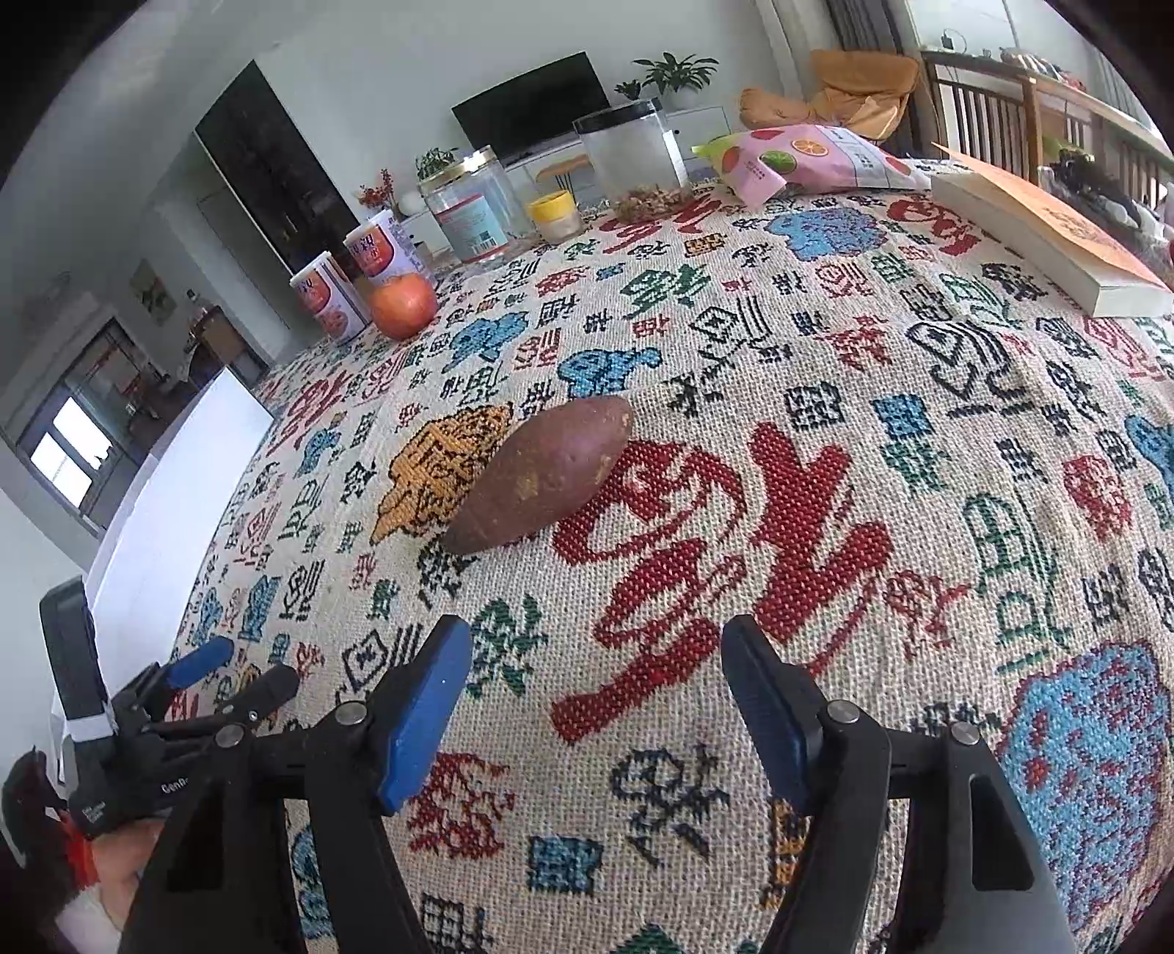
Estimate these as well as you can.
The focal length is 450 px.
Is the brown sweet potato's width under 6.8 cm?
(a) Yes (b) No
(a)
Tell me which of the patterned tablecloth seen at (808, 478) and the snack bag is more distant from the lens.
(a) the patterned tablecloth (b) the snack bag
(b)
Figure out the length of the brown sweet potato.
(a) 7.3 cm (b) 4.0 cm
(a)
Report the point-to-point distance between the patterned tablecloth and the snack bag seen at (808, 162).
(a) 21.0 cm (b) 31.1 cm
(b)
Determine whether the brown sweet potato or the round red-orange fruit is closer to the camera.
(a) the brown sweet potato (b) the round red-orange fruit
(a)
